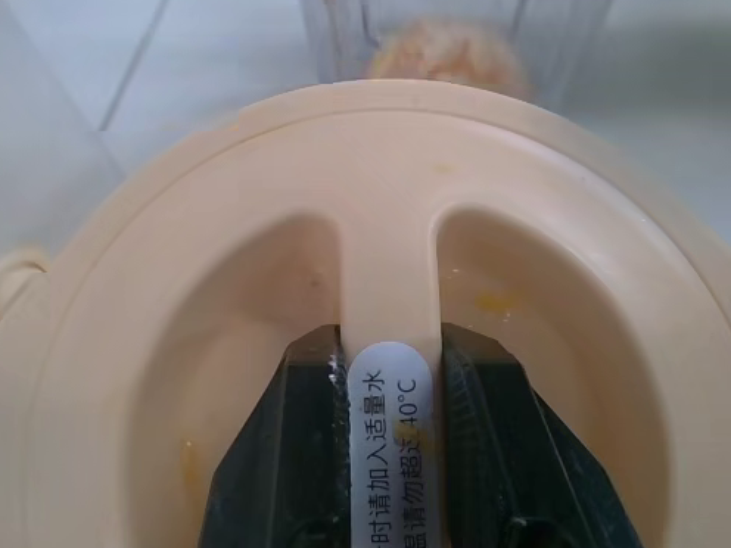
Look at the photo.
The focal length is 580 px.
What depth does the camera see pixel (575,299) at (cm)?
Approximately 11 cm.

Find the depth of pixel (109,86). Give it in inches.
Approximately 12 in.

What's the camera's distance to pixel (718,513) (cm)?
Approximately 9 cm.

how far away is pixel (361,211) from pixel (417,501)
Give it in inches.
Approximately 2 in.

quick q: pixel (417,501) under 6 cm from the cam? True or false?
False.

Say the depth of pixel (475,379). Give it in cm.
Approximately 8 cm.

